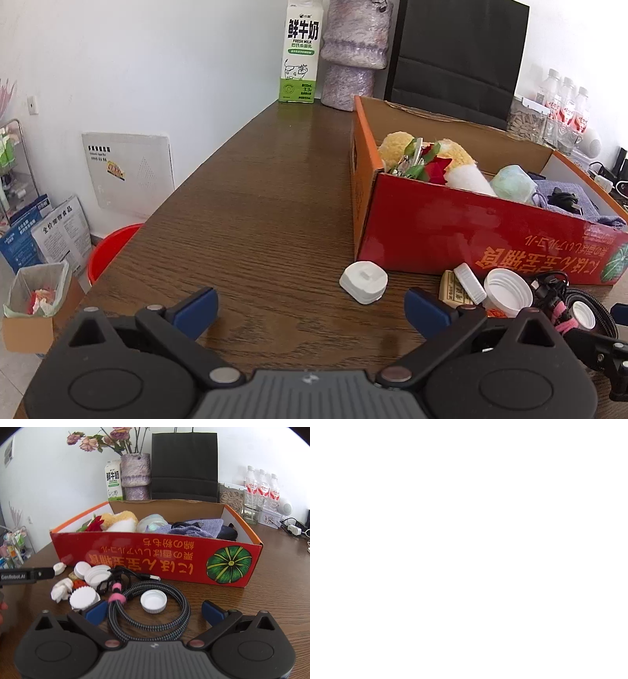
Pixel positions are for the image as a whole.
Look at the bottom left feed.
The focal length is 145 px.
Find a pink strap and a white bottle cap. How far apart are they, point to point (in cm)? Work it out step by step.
Pink strap: pixel (117, 595), depth ≈ 14.5 cm
White bottle cap: pixel (153, 601), depth ≈ 16.1 cm
Gap across the image ≈ 3.9 cm
Depth gap = 16.1 - 14.5 = 1.6 cm
Distance = √(gap across the image² + depth gap²) = √(3.9² + 1.6²) = 4.2 cm
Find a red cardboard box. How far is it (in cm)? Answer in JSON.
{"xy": [155, 560], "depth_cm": 18.3}
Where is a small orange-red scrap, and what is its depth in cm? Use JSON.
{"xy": [80, 583], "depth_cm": 18.1}
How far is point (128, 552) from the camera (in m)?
0.183
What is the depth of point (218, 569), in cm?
16.9
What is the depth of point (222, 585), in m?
0.187
